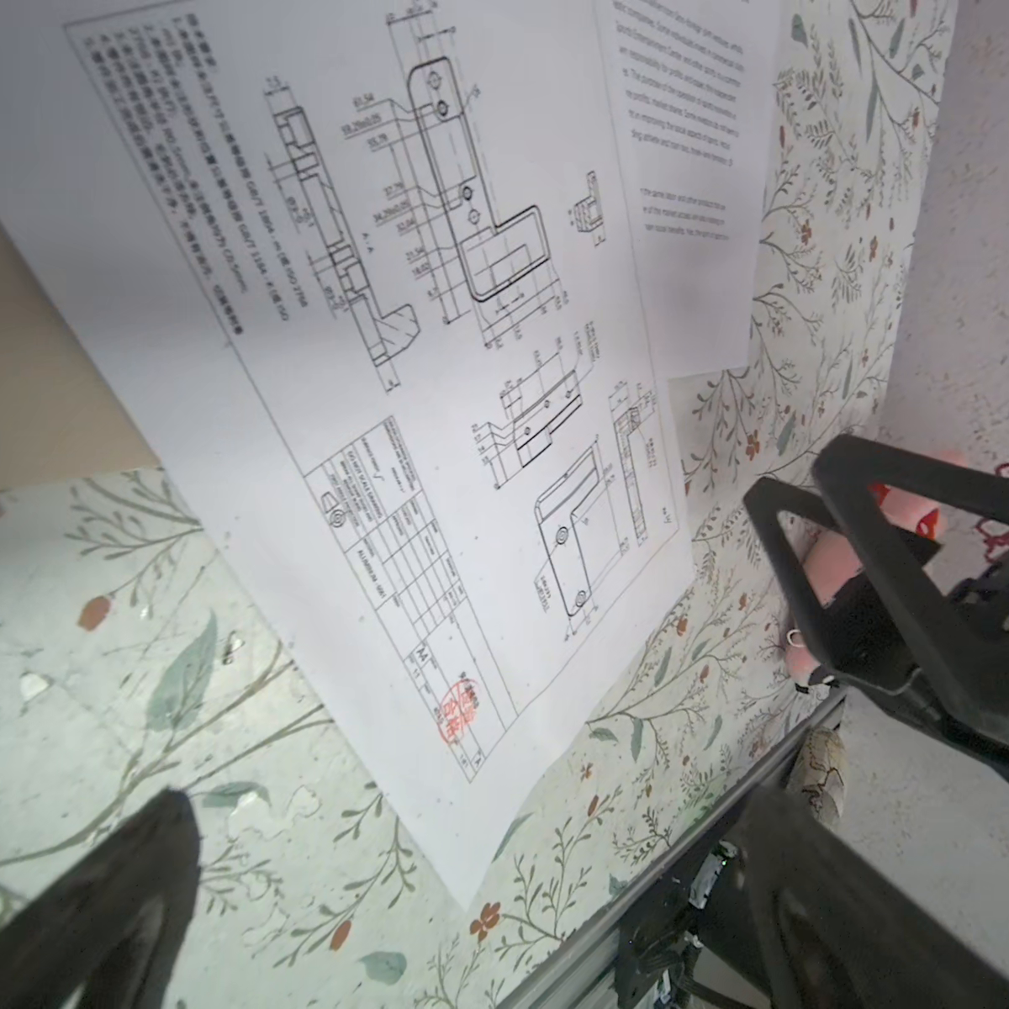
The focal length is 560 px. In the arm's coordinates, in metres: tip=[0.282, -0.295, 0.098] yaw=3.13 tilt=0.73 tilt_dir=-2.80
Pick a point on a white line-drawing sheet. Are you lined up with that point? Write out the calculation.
White line-drawing sheet: at (285, 191)
Going straight down, the gripper lands at: (260, 624)
Offset right in the picture ≈ 0.016 m
Offset up in the picture ≈ 0.110 m
Picture right, in the arm's axes = (cos(yaw), sin(yaw)) = (cos(3.13), sin(3.13)) = (-1.000, 0.012)
Picture up, in the arm's axes = (-sin(yaw), cos(yaw)) = (-0.012, -1.000)
Move = offset right × picture right + offset up × picture up = 0.016 × (-1.000, 0.012) + 0.110 × (-0.012, -1.000) = (-0.017, -0.110) m
Goal = tip + move = (0.282, -0.295) + (-0.017, -0.110) = (0.265, -0.405) m
Distance to move = √((-0.017)² + (-0.110)²) = 0.111 m
Lined up (within 0.02 m)? 0.111 ≥ 0.02, so no
